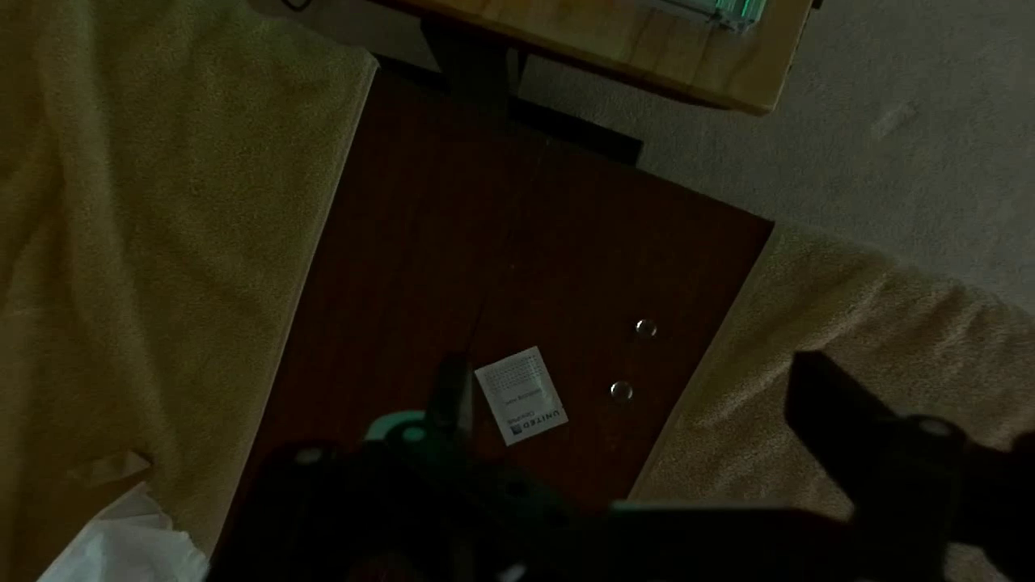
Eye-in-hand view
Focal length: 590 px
[request] Estimate the small white packet @ column 515, row 381's real width, not how big it looks in the image.
A) 132 millimeters
B) 62 millimeters
[reply] B
[request] depth from camera for the small white packet @ column 515, row 381
A) 1090 millimeters
B) 560 millimeters
[reply] B
